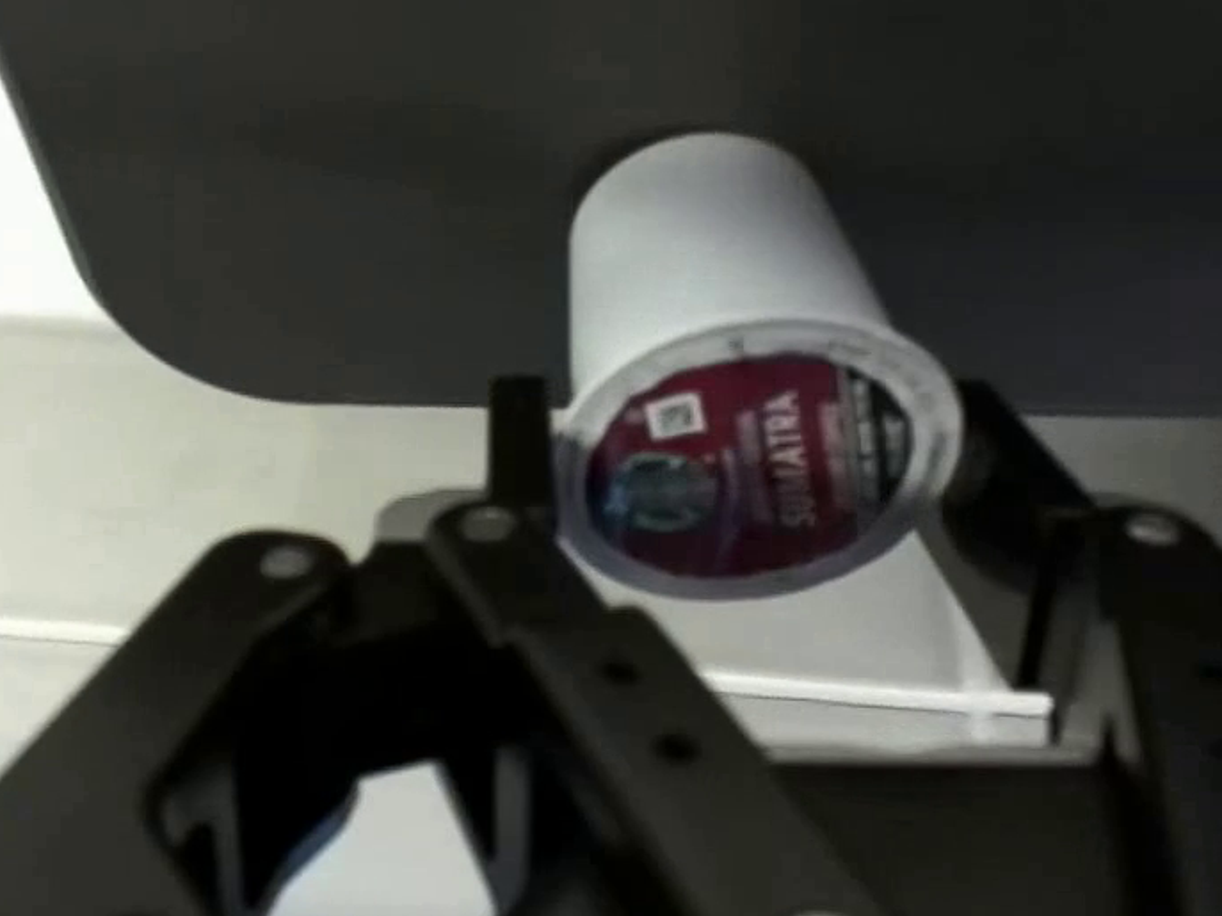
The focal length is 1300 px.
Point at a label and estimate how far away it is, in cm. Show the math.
Pixel: (751, 458)
Edge pixels: (585, 475), (908, 461)
Size in the image = sqrt((908 - 585)^2 + (475 - 461)^2) = 323 px
Real size ≈ 3.9 cm
Distance = focal length * real size / size in the image = 1300 * 3.9 / 323 = 15.7 cm
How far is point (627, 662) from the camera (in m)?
0.096
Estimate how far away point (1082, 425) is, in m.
0.384
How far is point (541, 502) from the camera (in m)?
0.133
